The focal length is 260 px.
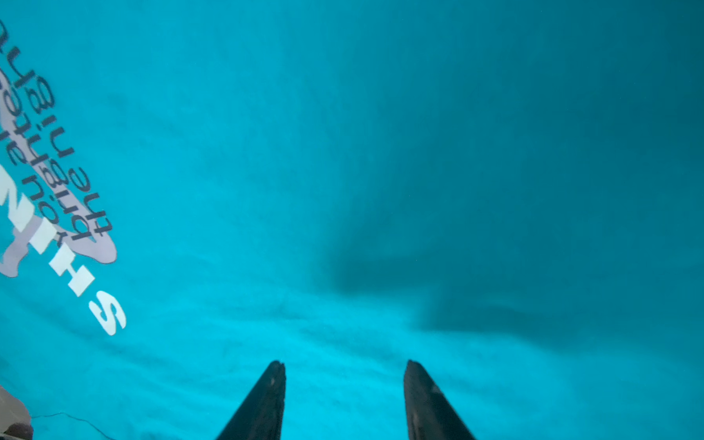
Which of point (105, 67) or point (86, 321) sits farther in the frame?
point (86, 321)

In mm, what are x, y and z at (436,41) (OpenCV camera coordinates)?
(24, -48, 77)

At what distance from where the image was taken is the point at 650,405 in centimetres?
9.9

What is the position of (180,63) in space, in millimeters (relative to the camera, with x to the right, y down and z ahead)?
(-64, -55, 97)

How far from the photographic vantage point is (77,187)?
0.440 ft

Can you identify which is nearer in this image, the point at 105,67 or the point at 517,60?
the point at 517,60

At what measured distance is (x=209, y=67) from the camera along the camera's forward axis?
95 millimetres

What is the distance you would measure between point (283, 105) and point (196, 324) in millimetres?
126

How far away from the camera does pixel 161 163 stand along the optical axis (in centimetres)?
11.5

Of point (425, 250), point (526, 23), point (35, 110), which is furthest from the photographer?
point (35, 110)

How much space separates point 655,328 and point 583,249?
3.5cm

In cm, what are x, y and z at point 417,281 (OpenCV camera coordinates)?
(2.6, 2.3, 10.5)

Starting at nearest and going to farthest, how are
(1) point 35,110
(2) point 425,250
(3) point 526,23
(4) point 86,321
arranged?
(3) point 526,23 → (2) point 425,250 → (1) point 35,110 → (4) point 86,321

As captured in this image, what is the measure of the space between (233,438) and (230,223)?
78 millimetres

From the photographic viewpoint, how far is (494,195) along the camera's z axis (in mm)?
88

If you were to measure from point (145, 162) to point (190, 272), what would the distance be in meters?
0.054

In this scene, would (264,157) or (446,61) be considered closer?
(446,61)

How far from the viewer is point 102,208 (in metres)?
0.135

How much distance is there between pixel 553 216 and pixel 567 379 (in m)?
0.064

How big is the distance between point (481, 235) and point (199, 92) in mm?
115

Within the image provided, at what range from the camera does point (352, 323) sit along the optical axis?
0.121 meters

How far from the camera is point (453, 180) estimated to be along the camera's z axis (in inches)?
3.52

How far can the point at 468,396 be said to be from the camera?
0.118 metres
